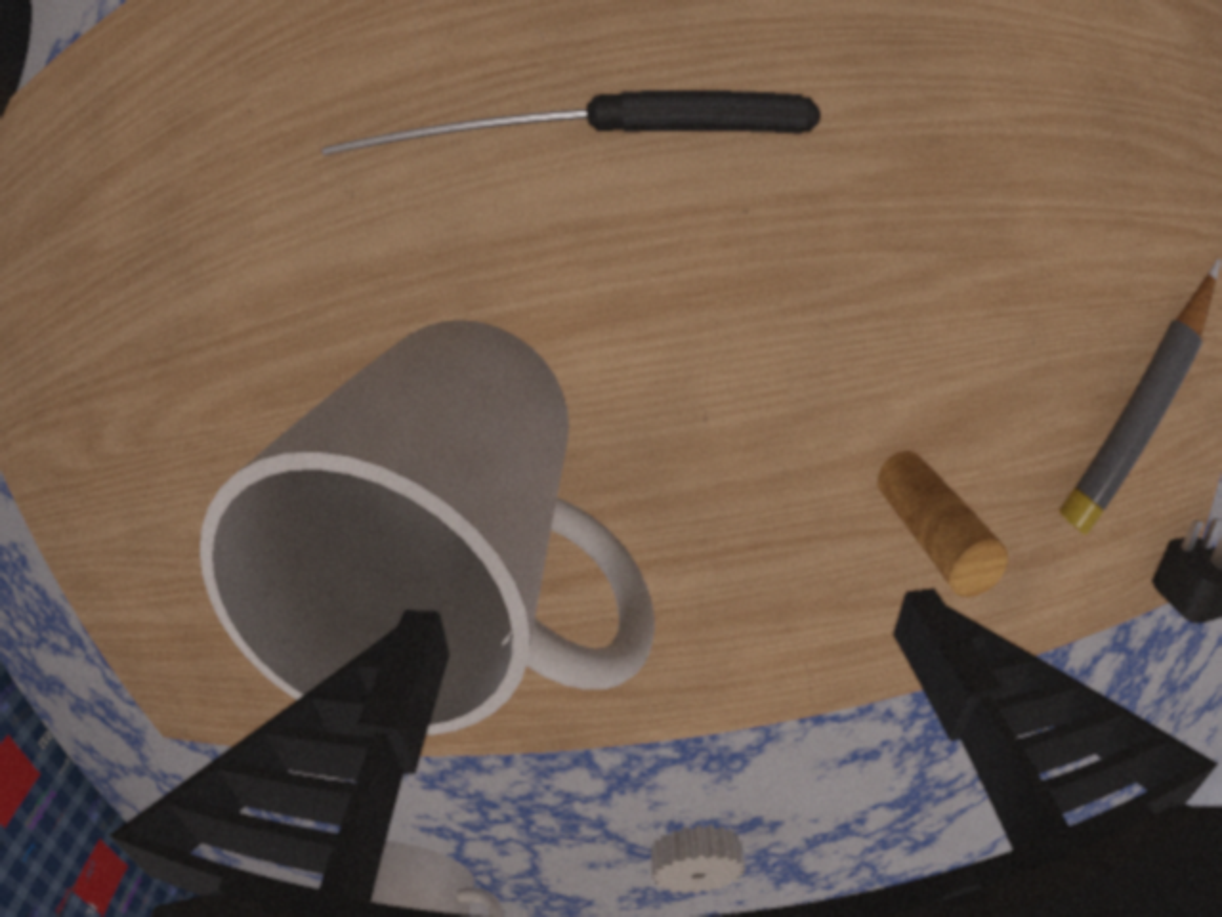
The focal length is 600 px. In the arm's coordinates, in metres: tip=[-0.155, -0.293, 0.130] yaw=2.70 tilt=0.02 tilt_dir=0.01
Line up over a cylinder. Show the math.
Cylinder: pixel (944, 524)
Going straight down, the gripper lands at: (649, 401)
Gap right in the image ≈ 0.086 m
Gap up in the image ≈ -0.022 m
Image right, in the arm's axes = (cos(yaw), sin(yaw)) = (cos(2.70), sin(2.70)) = (-0.904, 0.427)
Image up, in the arm's axes = (-sin(yaw), cos(yaw)) = (-0.427, -0.904)
Move = gap right × image right + gap up × image up = 0.086 × (-0.904, 0.427) + (-0.022) × (-0.427, -0.904) = (-0.068, 0.057) m
Target = tip + move = (-0.155, -0.293) + (-0.068, 0.057) = (-0.223, -0.236) m
Length of the move = √((-0.068)² + 0.057²) = 0.089 m
Already lined up (within 0.02 m)? 0.089 ≥ 0.02, so no
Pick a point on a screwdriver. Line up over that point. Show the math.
Screwdriver: pixel (648, 115)
Going straight down, the gripper lands at: (649, 401)
Gap right in the image ≈ 0.001 m
Gap up in the image ≈ 0.087 m
Image right, in the arm's axes = (cos(yaw), sin(yaw)) = (cos(2.70), sin(2.70)) = (-0.904, 0.427)
Image up, in the arm's axes = (-sin(yaw), cos(yaw)) = (-0.427, -0.904)
Move = gap right × image right + gap up × image up = 0.001 × (-0.904, 0.427) + 0.087 × (-0.427, -0.904) = (-0.038, -0.078) m
Target = tip + move = (-0.155, -0.293) + (-0.038, -0.078) = (-0.193, -0.371) m
Length of the move = √((-0.038)² + (-0.078)²) = 0.087 m
Already lined up (within 0.02 m)? 0.087 ≥ 0.02, so no
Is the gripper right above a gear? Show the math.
Gear: pixel (697, 858)
Going straight down, the gripper lands at: (649, 401)
Gap right in the image ≈ 0.029 m
Gap up in the image ≈ -0.263 m
Image right, in the arm's axes = (cos(yaw), sin(yaw)) = (cos(2.70), sin(2.70)) = (-0.904, 0.427)
Image up, in the arm's axes = (-sin(yaw), cos(yaw)) = (-0.427, -0.904)
Move = gap right × image right + gap up × image up = 0.029 × (-0.904, 0.427) + (-0.263) × (-0.427, -0.904) = (0.086, 0.250) m
Target = tip + move = (-0.155, -0.293) + (0.086, 0.250) = (-0.069, -0.043) m
Length of the move = √(0.086² + 0.250²) = 0.264 m
Lined up (within 0.02 m)? 0.264 ≥ 0.02, so no
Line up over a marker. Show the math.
Marker: pixel (1140, 411)
Going straight down, the gripper lands at: (649, 401)
Gap right in the image ≈ 0.202 m
Gap up in the image ≈ 0.001 m
Image right, in the arm's axes = (cos(yaw), sin(yaw)) = (cos(2.70), sin(2.70)) = (-0.904, 0.427)
Image up, in the arm's axes = (-sin(yaw), cos(yaw)) = (-0.427, -0.904)
Move = gap right × image right + gap up × image up = 0.202 × (-0.904, 0.427) + 0.001 × (-0.427, -0.904) = (-0.183, 0.085) m
Target = tip + move = (-0.155, -0.293) + (-0.183, 0.085) = (-0.338, -0.208) m
Length of the move = √((-0.183)² + 0.085²) = 0.202 m
Already lined up (within 0.02 m)? 0.202 ≥ 0.02, so no
